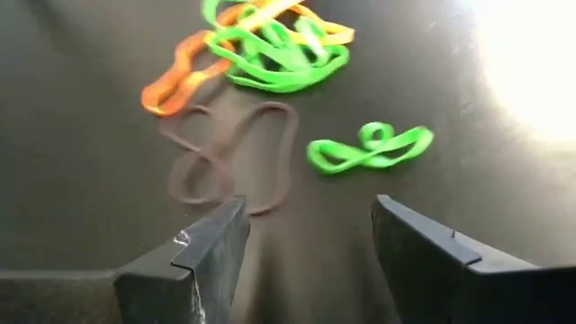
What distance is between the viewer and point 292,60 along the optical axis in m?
0.184

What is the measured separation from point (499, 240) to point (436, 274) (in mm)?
88

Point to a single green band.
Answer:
[369, 148]

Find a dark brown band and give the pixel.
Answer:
(216, 156)

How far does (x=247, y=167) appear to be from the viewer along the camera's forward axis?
0.518ft

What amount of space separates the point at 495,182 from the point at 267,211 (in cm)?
11.5

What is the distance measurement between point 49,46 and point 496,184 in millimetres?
314

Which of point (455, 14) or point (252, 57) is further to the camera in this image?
point (455, 14)

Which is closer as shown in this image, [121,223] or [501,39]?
[121,223]

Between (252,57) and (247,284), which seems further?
(252,57)

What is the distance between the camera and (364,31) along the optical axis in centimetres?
20.8

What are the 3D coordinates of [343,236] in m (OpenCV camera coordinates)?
(0.026, 0.034, 0.136)

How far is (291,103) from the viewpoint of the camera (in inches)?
7.03

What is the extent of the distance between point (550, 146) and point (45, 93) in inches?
12.21

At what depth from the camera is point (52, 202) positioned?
154 millimetres

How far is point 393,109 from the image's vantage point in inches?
6.76

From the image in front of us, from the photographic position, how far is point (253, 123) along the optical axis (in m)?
0.172

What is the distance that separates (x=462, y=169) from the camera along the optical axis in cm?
15.0

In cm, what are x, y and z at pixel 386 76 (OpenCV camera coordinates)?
(6.3, -5.5, 18.5)
